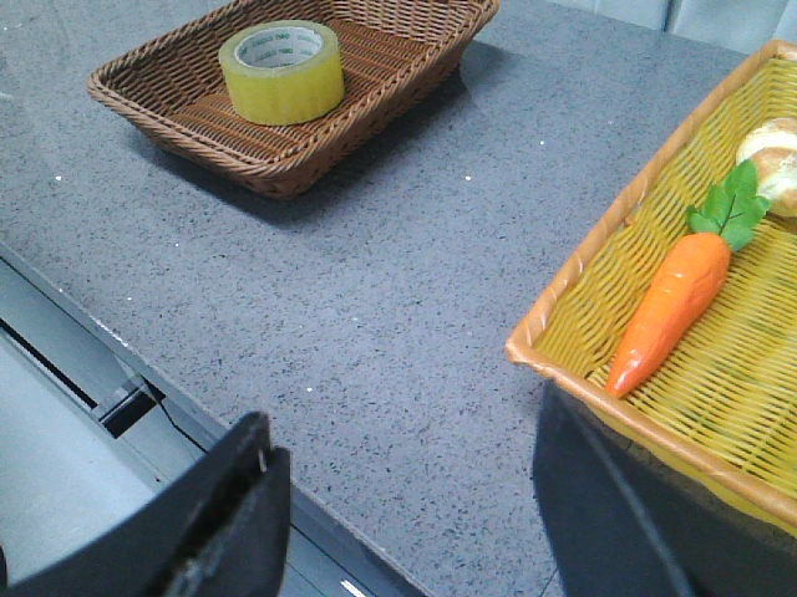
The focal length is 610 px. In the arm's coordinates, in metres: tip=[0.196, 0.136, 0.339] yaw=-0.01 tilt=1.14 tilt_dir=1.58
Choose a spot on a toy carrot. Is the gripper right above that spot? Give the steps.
Toy carrot: pixel (690, 276)
Spot straight below the gripper: below the picture
Error right in the picture: about 0.174 m
Error up in the picture: about 0.217 m
Picture right, in the arm's axes = (cos(yaw), sin(yaw)) = (cos(-0.01), sin(-0.01)) = (1.000, -0.010)
Picture up, in the arm's axes = (-sin(yaw), cos(yaw)) = (0.010, 1.000)
Move = error right * picture right + error up * picture up = 0.174 * (1.000, -0.010) + 0.217 * (0.010, 1.000) = (0.176, 0.215) m
New position = tip + move = (0.196, 0.136) + (0.176, 0.215) = (0.372, 0.351) m
Distance to move = sqrt(0.176^2 + 0.215^2) = 0.278 m
Lined up (within 0.02 m)? 0.278 >= 0.02, so no
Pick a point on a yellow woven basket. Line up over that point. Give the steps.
Yellow woven basket: pixel (715, 413)
Spot straight below the gripper: below the picture
Error right in the picture: about 0.173 m
Error up in the picture: about 0.141 m
Picture right, in the arm's axes = (cos(yaw), sin(yaw)) = (cos(-0.01), sin(-0.01)) = (1.000, -0.010)
Picture up, in the arm's axes = (-sin(yaw), cos(yaw)) = (0.010, 1.000)
Move = error right * picture right + error up * picture up = 0.173 * (1.000, -0.010) + 0.141 * (0.010, 1.000) = (0.174, 0.139) m
New position = tip + move = (0.196, 0.136) + (0.174, 0.139) = (0.370, 0.275) m
Distance to move = sqrt(0.174^2 + 0.139^2) = 0.223 m
Lined up already (within 0.02 m)? 0.223 >= 0.02, so no
